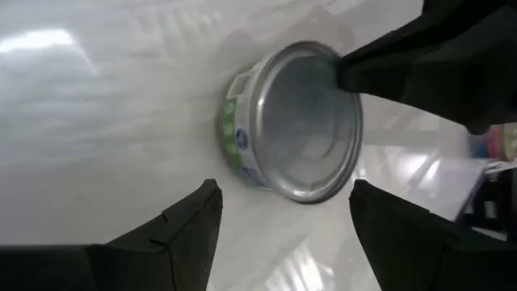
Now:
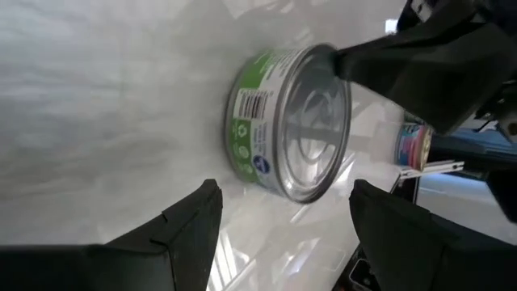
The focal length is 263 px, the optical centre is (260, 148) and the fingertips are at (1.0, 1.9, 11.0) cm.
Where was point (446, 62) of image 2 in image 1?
[455, 59]
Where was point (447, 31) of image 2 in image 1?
[451, 16]
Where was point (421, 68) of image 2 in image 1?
[433, 67]
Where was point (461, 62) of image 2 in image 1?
[473, 55]
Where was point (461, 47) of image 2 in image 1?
[471, 38]
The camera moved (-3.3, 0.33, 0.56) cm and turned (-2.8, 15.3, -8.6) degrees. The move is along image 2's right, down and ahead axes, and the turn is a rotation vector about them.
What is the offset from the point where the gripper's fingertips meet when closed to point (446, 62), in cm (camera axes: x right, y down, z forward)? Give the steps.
Same point in image 1: (455, 59)
Lens distortion: small
With the camera's turn undone = (455, 59) rotated by (2.8, -15.3, 8.6) degrees = (374, 80)
Parallax in x = 374 − 446 = -72 px
Pixels from centre = 374 − 260 = 114 px
Depth = (focal length × move right − pixels from centre × move ahead) ÷ parallax = (263 × (-3.3) − 114 × 0.56) ÷ (-72) = (-867.9 − 63.84) ÷ (-72) = -931.74 ÷ (-72) = 12.9 cm
Right of the camera = (x − centre x) × depth ÷ focal length = (446 − 260) × 12.9 ÷ 263 = 9.1 cm
Down from the camera = (y − centre y) × depth ÷ focal length = (62 − 148) × 12.9 ÷ 263 = -4.2 cm
From the fingertips = (right, down, depth) − fingertips = (9.1, -4.2, 12.9) − (1.0, 1.9, 11.0) = (8.1, -6.1, 1.9) cm
Would closing now pinch that exact spot? no
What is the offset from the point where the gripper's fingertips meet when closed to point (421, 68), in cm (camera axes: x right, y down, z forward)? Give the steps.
Same point in image 1: (433, 67)
Lens distortion: small
With the camera's turn undone = (433, 67) rotated by (2.8, -15.3, 8.6) degrees = (357, 83)
Parallax in x = 357 − 421 = -64 px
Pixels from centre = 357 − 260 = 97 px
Depth = (focal length × move right − pixels from centre × move ahead) ÷ parallax = (263 × (-3.3) − 97 × 0.56) ÷ (-64) = (-867.9 − 54.32) ÷ (-64) = -922.22 ÷ (-64) = 14.4 cm
Right of the camera = (x − centre x) × depth ÷ focal length = (421 − 260) × 14.4 ÷ 263 = 8.8 cm
Down from the camera = (y − centre y) × depth ÷ focal length = (68 − 148) × 14.4 ÷ 263 = -4.4 cm
From the fingertips = (right, down, depth) − fingertips = (8.8, -4.4, 14.4) − (1.0, 1.9, 11.0) = (7.8, -6.3, 3.4) cm
Would closing now pinch that exact spot? no
